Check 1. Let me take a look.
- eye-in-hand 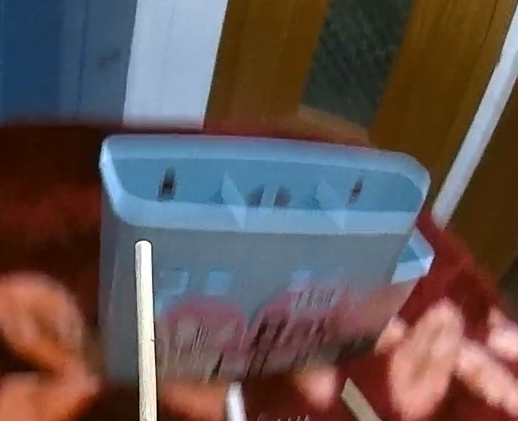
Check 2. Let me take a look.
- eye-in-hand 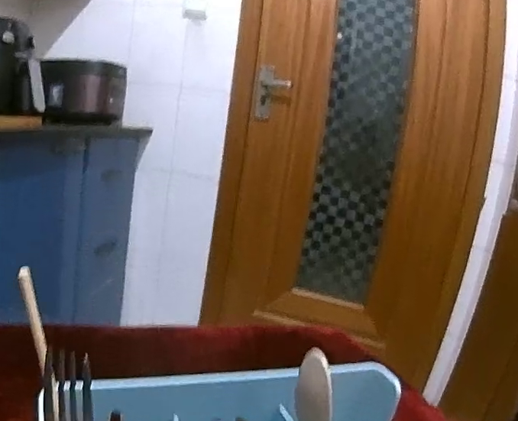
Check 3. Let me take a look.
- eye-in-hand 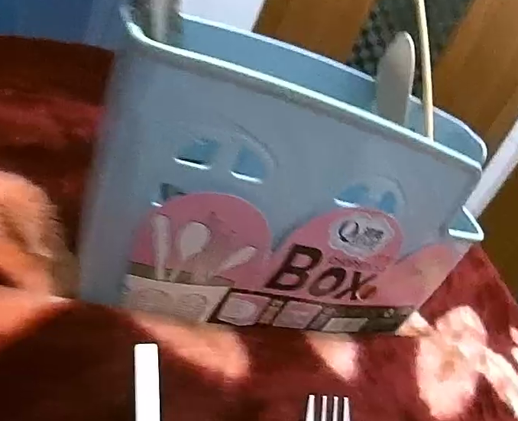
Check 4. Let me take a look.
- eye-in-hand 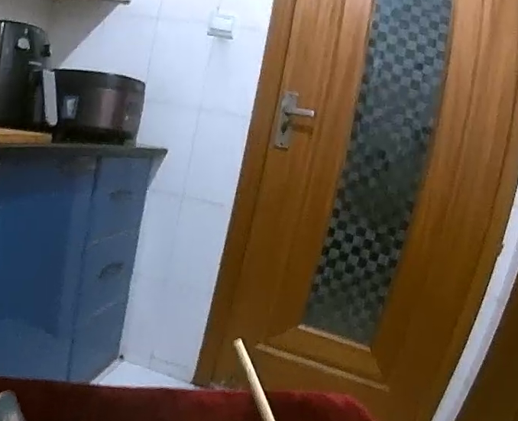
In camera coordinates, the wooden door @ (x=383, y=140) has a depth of 1.446 m.
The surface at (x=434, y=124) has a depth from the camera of 1.415 m.
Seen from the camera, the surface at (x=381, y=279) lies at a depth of 1.482 m.
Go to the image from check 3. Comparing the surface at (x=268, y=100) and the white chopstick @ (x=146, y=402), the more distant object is the surface at (x=268, y=100).
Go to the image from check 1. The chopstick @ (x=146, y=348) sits 0.128 m from the camera.
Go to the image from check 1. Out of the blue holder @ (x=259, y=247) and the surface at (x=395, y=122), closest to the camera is the blue holder @ (x=259, y=247).
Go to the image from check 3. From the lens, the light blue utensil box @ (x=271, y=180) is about 0.163 m away.
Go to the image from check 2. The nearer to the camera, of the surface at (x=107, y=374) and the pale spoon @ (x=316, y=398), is the pale spoon @ (x=316, y=398).
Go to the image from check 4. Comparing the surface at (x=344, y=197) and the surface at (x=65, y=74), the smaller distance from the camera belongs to the surface at (x=65, y=74).
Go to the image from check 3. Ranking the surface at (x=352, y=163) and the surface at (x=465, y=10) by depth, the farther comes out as the surface at (x=465, y=10).
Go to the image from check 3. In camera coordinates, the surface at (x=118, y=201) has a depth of 0.160 m.
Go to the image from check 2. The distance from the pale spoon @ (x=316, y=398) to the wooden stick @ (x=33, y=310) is 0.128 m.
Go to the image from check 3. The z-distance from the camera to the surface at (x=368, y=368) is 0.220 m.
